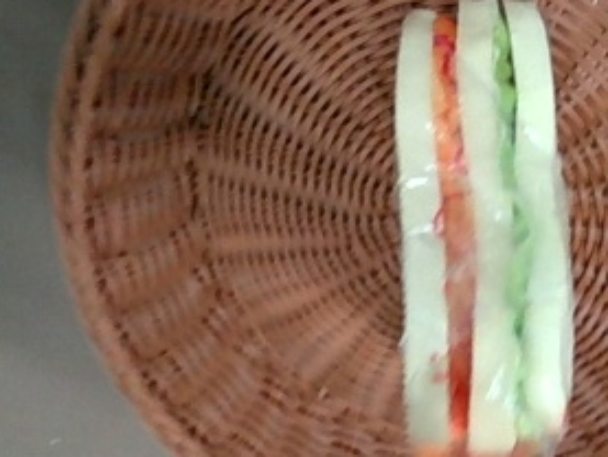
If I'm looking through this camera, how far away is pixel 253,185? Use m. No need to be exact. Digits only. 0.35
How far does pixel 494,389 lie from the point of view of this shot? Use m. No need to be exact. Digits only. 0.23
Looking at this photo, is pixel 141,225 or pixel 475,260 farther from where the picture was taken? pixel 141,225
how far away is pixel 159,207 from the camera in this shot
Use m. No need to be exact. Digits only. 0.35
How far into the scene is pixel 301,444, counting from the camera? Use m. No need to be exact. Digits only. 0.36
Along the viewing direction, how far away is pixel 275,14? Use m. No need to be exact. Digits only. 0.33
